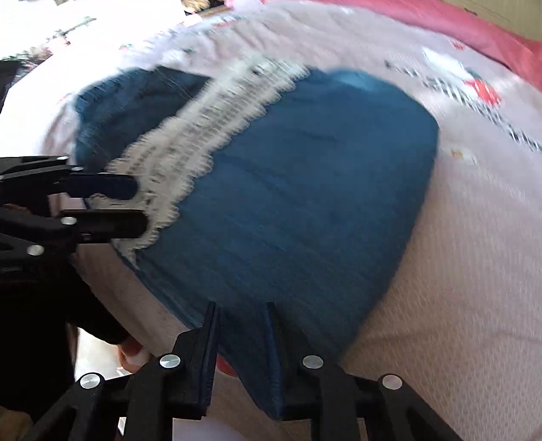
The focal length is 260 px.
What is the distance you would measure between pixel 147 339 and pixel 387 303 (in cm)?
13.8

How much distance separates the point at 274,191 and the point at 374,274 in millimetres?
65

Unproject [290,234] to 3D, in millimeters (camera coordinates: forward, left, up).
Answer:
(126, -9, -6)

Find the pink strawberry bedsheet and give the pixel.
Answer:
(480, 264)

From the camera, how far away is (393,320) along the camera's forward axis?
112mm

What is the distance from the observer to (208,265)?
0.412 ft

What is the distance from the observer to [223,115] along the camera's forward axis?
6.91 inches

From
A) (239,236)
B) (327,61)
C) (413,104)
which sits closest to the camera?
(239,236)

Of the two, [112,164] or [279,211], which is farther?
[112,164]

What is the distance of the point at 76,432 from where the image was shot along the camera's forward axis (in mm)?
32

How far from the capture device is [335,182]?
0.443 feet

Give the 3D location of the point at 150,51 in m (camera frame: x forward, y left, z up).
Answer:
(0.454, 0.251, 0.387)

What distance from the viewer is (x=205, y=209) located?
14.0 centimetres

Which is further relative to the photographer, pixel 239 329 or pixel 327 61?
pixel 327 61

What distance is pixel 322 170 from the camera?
14.0 cm

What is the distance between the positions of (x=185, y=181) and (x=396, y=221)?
4.74 inches

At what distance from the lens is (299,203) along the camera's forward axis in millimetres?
133

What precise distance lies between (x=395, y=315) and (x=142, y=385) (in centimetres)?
11.2
